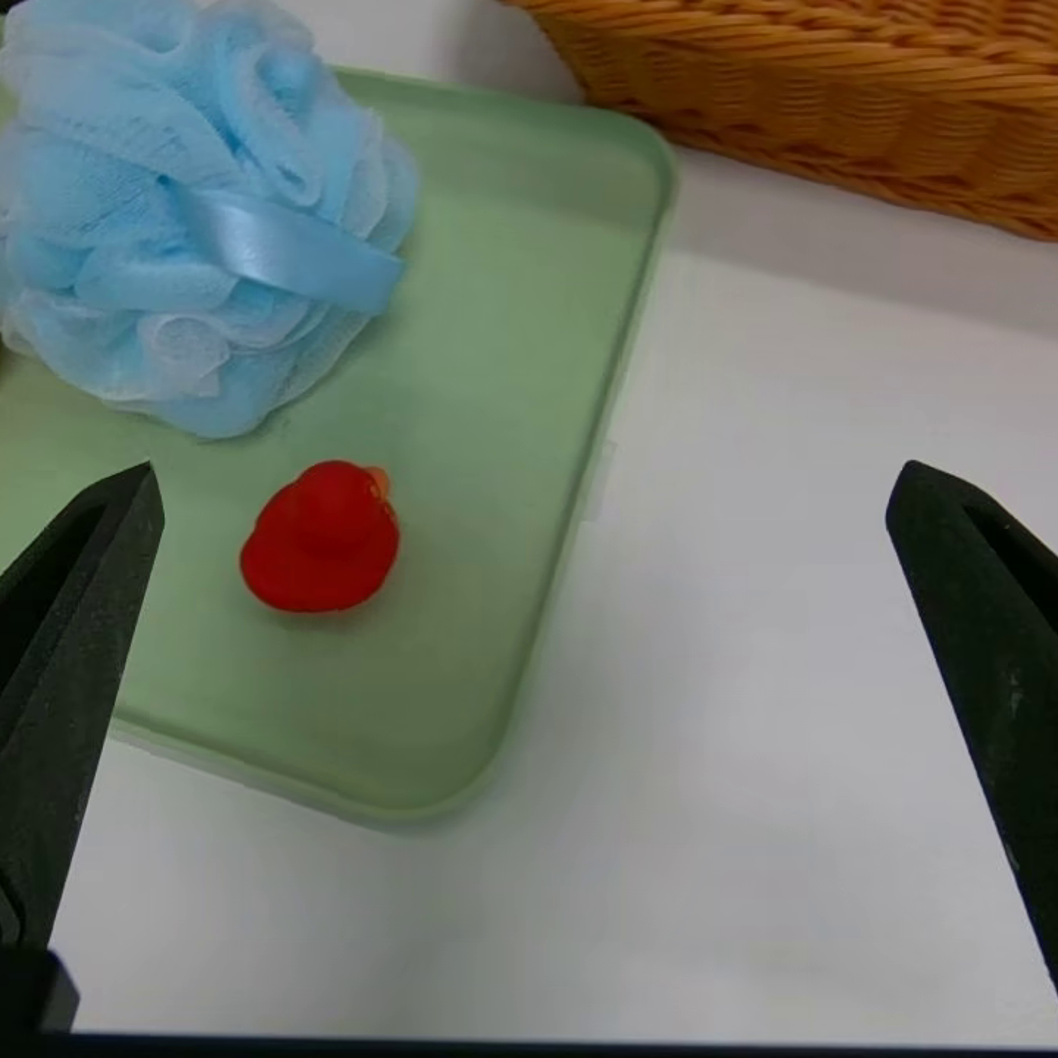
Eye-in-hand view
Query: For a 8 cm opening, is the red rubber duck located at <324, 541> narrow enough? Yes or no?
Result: yes
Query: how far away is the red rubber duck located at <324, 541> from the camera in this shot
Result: 28.1 cm
